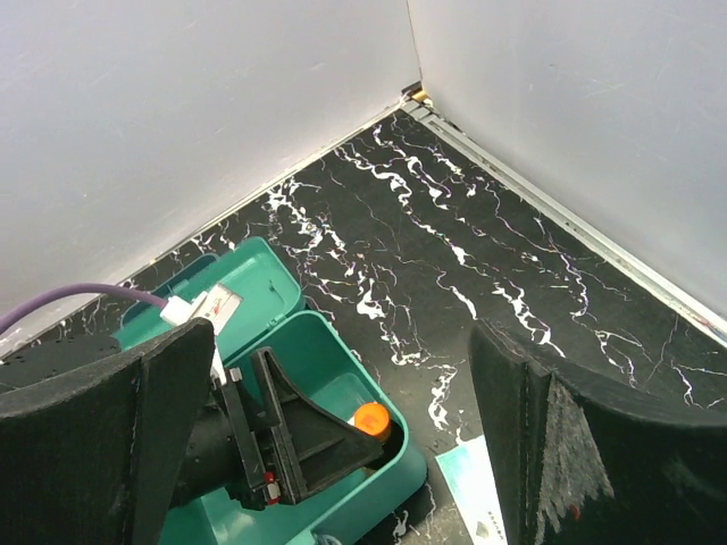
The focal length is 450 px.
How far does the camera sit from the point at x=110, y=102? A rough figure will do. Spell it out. Fifty-five centimetres.
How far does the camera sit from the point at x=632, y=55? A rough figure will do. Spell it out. Thirty-eight centimetres.
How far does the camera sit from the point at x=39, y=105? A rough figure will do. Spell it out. Fifty-one centimetres.
